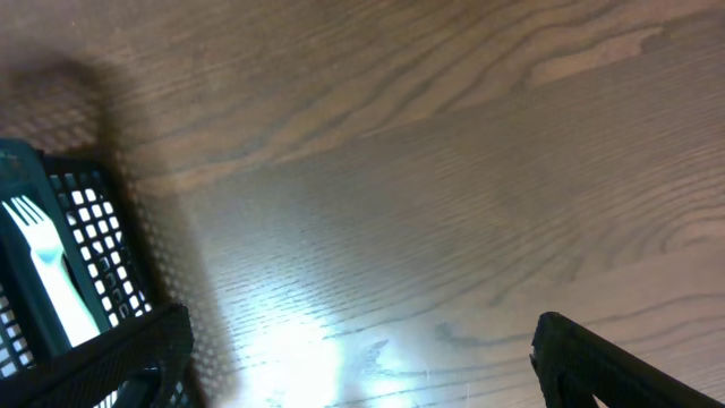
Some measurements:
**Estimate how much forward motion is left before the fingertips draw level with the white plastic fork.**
7.0 inches

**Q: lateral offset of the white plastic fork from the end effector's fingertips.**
10.0 inches left

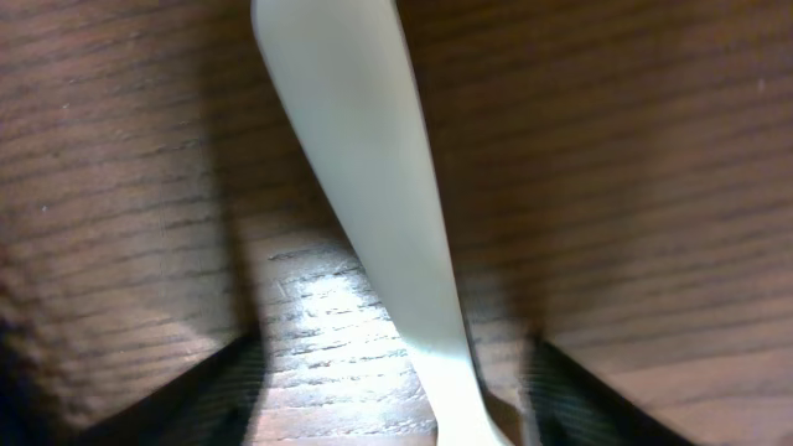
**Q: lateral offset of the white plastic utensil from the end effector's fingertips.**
0.4 inches left

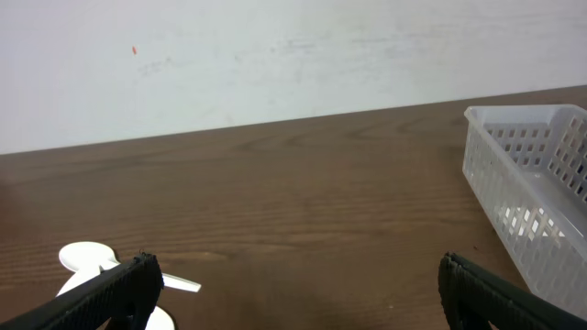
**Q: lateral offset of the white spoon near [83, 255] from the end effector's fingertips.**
9.0 inches left

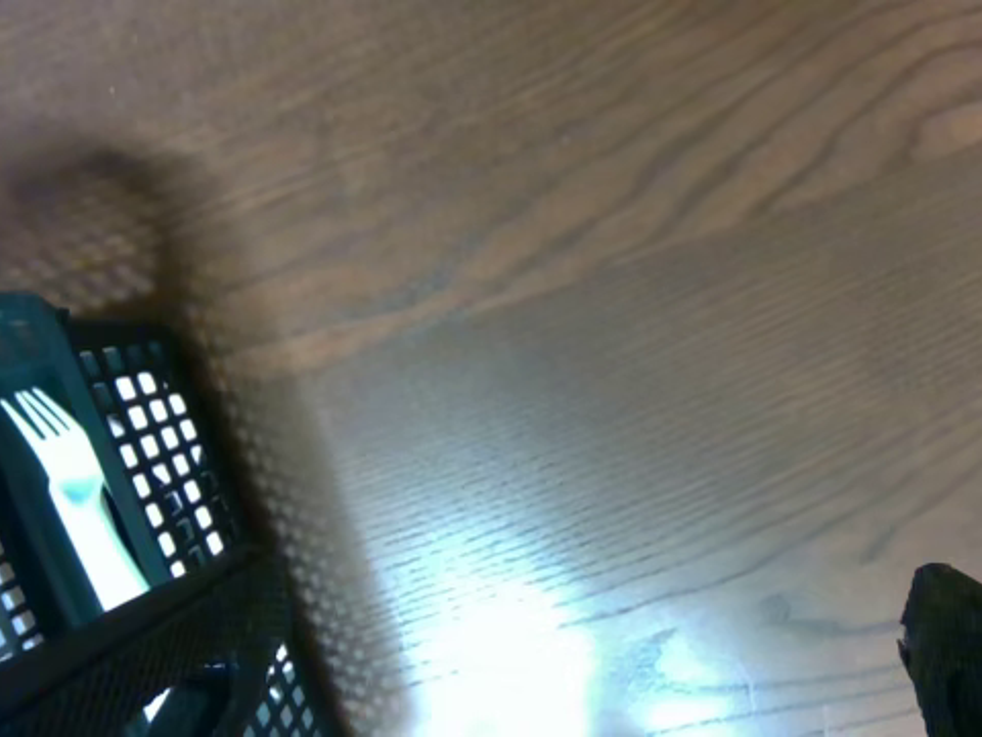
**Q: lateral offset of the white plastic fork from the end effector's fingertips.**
9.5 inches left

